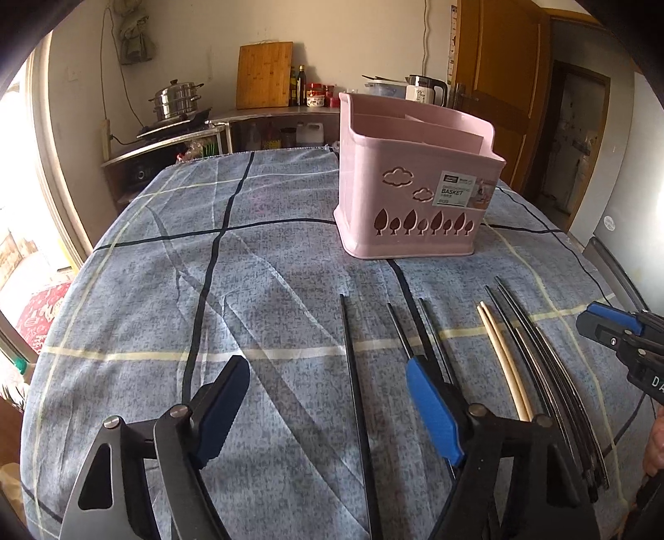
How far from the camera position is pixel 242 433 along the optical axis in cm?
12.1

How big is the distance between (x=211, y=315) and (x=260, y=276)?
0.174 ft

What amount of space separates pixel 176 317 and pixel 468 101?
62.95 inches

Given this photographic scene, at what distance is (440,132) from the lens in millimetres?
191

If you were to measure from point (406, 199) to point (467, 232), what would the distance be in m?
0.087

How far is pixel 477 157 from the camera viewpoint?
0.167 meters

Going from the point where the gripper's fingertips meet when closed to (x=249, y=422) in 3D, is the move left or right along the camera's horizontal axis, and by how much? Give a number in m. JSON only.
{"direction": "left", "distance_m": 0.045}

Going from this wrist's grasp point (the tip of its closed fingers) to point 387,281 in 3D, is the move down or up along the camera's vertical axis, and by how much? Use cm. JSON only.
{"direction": "up", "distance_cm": 4.2}

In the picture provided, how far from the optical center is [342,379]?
14.9 centimetres

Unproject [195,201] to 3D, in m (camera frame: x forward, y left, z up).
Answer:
(0.308, 0.188, 0.125)

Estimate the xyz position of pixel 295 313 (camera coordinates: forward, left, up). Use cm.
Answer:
(18.2, 2.4, -1.7)

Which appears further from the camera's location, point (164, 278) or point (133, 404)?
point (164, 278)

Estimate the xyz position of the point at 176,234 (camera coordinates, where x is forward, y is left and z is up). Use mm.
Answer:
(250, 175, 65)

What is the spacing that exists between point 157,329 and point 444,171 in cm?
26.1

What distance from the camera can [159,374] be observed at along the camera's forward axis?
140 mm

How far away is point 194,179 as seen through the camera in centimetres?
37.1

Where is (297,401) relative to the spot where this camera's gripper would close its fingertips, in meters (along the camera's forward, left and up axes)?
(0.007, 0.018, -0.030)

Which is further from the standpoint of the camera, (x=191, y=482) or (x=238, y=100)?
(x=238, y=100)

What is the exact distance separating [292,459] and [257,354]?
0.233ft

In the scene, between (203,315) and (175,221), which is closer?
(203,315)

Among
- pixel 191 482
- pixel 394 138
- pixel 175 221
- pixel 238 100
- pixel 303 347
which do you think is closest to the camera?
pixel 191 482

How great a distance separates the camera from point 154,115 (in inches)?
40.55

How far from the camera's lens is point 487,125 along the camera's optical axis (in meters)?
0.182

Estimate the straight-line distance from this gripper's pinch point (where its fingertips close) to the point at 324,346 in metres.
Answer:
0.034

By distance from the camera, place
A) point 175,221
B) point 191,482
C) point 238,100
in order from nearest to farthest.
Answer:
point 191,482 < point 175,221 < point 238,100

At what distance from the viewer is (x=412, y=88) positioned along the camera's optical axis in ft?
2.928

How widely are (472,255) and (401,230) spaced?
90 mm
